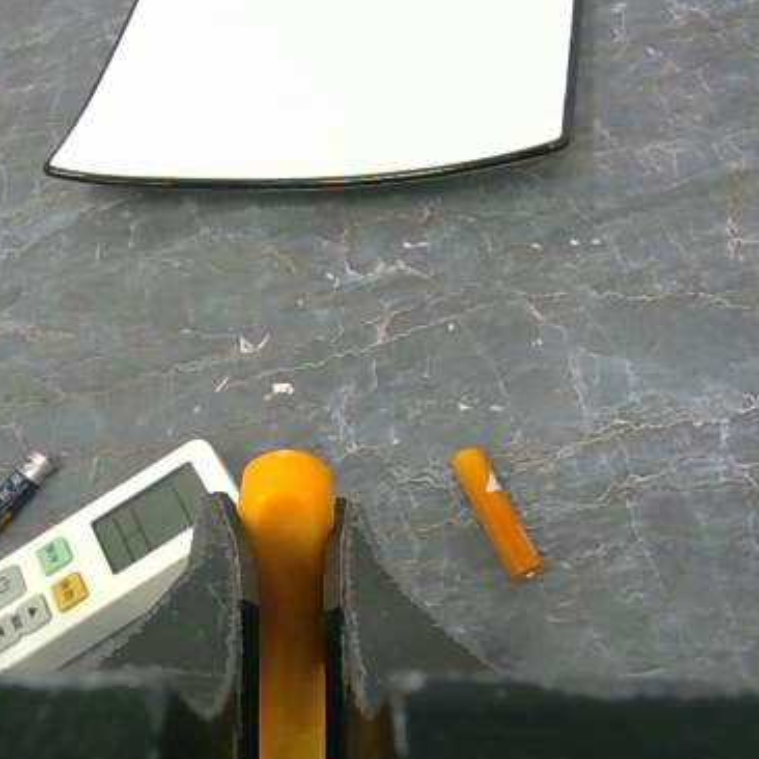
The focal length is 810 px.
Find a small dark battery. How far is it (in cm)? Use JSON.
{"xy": [17, 488], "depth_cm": 28.4}
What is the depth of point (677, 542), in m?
0.230
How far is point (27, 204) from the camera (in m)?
0.371
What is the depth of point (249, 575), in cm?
11.7
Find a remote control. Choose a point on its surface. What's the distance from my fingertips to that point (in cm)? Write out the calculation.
Where the fingertips would meet: pixel (295, 526), depth: about 14.9 cm
Remote control: pixel (96, 571), depth: about 24.8 cm
Ahead = object depth - fingertip depth = 24.8 - 14.9 = 9.9 cm
Right of the fingertips: about -6.2 cm
Down from the fingertips: about 2.6 cm
Total distance = sqrt(ahead^2 + right^2 + down^2) = sqrt(9.9^2 + (-6.2)^2 + 2.6^2) = 12.0 cm
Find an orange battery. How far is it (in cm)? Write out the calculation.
Pixel: (492, 507)
Edges: (462, 450), (530, 576)
Apparent size = sqrt((530 - 462)^2 + (576 - 450)^2) = 143 px
Real size: about 4.3 cm
Depth = focal length * real size / apparent size = 810 * 4.3 / 143 = 24.4 cm
